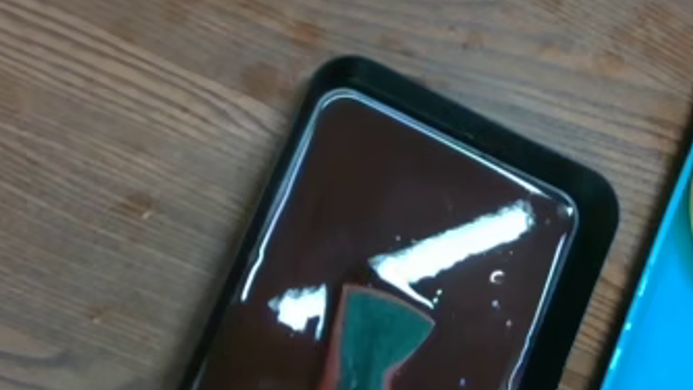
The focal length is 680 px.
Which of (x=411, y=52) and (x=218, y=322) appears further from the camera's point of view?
(x=411, y=52)

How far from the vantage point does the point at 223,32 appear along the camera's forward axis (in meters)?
0.392

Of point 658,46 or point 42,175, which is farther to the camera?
point 658,46

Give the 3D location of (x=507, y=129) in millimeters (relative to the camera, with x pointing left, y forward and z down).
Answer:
(-94, 388, -38)

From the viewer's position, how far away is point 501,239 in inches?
15.47

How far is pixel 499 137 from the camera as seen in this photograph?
1.282 ft

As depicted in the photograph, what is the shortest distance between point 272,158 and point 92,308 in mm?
123

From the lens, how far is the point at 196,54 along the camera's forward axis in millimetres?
388

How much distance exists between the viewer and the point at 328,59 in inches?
15.66

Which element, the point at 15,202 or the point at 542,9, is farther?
the point at 542,9

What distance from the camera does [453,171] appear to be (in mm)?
394

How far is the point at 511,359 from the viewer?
38.4 centimetres

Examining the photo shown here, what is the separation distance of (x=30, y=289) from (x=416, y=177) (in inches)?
8.32

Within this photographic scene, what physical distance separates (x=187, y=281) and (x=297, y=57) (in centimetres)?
13.9

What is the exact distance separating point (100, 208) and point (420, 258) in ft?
0.567

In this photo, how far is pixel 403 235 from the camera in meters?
0.386

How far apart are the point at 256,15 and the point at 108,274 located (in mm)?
162

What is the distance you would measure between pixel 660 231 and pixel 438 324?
0.152 m

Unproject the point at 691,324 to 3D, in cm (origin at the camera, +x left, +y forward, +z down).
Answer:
(-22.2, 40.4, 8.2)

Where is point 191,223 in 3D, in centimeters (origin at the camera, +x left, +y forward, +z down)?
(8.2, 37.5, 1.6)

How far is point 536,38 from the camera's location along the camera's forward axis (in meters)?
0.417
